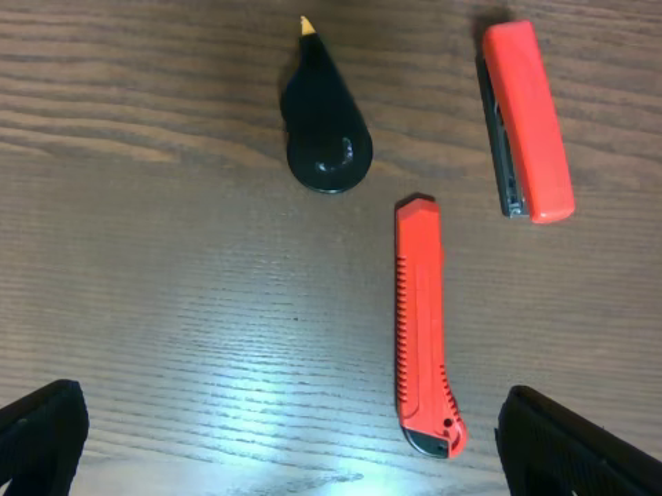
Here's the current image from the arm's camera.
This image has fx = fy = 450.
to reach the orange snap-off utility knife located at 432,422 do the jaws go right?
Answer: yes
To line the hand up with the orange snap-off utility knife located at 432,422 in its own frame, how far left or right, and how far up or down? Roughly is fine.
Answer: right by 8 cm; down by 13 cm
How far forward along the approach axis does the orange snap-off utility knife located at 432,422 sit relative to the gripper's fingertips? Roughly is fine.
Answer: roughly 11 cm
